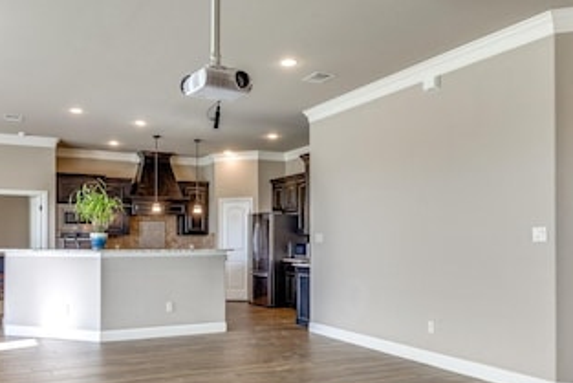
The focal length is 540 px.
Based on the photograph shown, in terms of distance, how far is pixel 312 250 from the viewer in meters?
7.15

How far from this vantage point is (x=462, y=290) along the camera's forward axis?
16.6 ft

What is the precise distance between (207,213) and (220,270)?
376 centimetres

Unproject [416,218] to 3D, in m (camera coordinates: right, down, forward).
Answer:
(1.26, 0.30, 5.61)

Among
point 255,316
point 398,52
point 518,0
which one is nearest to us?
point 518,0

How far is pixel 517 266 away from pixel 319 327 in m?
2.90

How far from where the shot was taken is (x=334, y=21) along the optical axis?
4452mm

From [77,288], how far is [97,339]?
26.7 inches

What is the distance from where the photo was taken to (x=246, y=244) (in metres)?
10.6

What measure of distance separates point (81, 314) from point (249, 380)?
274 centimetres

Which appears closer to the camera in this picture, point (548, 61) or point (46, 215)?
point (548, 61)

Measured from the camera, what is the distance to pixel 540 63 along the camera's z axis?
4.59m

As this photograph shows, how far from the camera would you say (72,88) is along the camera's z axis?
19.7 ft

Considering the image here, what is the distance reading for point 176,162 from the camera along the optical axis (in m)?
10.8

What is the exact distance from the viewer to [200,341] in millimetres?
6201

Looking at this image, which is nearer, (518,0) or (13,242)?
(518,0)

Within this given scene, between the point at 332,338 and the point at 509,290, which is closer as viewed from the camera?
the point at 509,290

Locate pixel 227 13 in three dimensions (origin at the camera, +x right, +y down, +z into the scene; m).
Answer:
(-0.46, -1.31, 4.18)

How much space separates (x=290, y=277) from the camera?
9837 mm

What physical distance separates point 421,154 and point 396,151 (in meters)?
0.37

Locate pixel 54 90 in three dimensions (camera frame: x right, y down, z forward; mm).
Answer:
(-2660, -1135, 6041)

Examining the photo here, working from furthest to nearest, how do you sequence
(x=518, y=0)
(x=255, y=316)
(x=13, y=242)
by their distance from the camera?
(x=13, y=242)
(x=255, y=316)
(x=518, y=0)

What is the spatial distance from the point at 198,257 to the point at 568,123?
14.2 ft
